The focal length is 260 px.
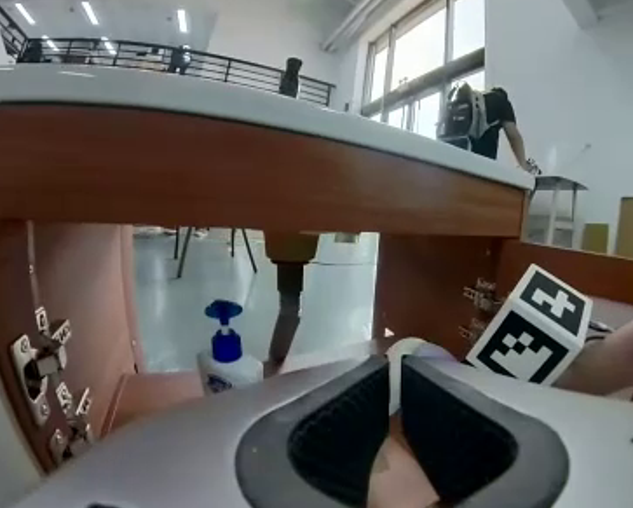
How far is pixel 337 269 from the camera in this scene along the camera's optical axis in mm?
1878

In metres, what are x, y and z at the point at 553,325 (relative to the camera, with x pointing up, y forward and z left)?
(-0.054, 0.129, -0.153)

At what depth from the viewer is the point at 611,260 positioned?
17.8 cm

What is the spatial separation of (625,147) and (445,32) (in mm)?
3323

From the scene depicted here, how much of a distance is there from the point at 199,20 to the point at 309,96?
3248mm

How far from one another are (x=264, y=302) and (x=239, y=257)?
34.24 inches

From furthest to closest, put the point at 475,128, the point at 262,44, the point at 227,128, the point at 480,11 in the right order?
the point at 262,44 > the point at 480,11 > the point at 475,128 > the point at 227,128

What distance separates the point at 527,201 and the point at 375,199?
0.894 ft

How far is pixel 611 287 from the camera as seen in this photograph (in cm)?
17.8

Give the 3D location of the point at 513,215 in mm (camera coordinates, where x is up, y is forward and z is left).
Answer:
(50, 295, -269)

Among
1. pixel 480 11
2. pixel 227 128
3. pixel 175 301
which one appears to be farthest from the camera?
pixel 480 11

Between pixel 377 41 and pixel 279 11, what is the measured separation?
2.468 meters

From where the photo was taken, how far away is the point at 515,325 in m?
0.150

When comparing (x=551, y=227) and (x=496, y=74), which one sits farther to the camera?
(x=496, y=74)

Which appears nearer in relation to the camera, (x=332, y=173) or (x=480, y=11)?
(x=332, y=173)

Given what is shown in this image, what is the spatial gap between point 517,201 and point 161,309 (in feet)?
3.897

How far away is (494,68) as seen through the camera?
6.800ft

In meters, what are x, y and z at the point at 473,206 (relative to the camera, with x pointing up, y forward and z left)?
(0.052, 0.260, -0.176)

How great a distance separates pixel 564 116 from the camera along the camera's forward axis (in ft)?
4.821

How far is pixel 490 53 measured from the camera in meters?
2.075

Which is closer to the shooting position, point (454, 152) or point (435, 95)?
point (454, 152)

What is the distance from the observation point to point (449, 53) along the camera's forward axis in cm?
294.2

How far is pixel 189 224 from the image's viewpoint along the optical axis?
173 millimetres
